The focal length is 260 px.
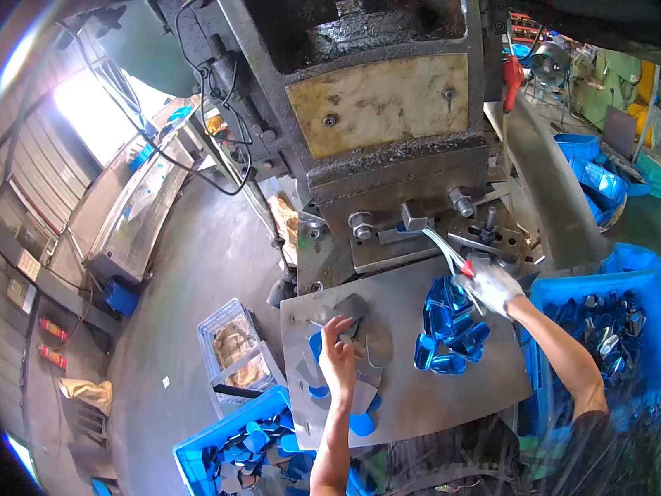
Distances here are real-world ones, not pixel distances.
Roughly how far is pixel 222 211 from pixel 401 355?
253.5 centimetres

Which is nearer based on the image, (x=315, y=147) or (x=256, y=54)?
(x=256, y=54)

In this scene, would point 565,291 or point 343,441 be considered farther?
point 565,291

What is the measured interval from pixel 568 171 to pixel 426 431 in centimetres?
162.5

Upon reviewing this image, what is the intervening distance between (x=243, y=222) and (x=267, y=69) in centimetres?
220.6

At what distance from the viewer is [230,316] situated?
1.592 meters

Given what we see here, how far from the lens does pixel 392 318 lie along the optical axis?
0.484 metres

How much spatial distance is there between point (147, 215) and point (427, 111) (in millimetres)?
3117

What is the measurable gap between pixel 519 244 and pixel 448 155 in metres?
0.294

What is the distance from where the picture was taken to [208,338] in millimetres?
1525

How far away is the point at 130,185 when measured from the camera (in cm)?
245.6

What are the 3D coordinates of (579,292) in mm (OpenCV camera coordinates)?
(563, 97, 364)

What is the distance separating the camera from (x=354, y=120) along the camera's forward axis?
0.853 ft

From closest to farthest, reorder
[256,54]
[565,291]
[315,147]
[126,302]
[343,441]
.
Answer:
1. [256,54]
2. [315,147]
3. [343,441]
4. [565,291]
5. [126,302]

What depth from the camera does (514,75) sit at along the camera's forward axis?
26.6cm

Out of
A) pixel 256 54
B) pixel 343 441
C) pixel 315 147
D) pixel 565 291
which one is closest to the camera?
pixel 256 54

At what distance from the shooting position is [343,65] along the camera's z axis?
207 millimetres

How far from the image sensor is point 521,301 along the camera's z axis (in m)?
0.279

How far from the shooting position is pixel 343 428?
1.069 feet

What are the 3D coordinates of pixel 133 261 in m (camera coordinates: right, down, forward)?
(-2.097, 0.113, 2.103)

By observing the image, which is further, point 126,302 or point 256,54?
point 126,302

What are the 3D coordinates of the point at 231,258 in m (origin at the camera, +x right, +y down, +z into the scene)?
(-0.822, 0.084, 2.012)

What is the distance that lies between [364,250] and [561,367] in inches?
17.83
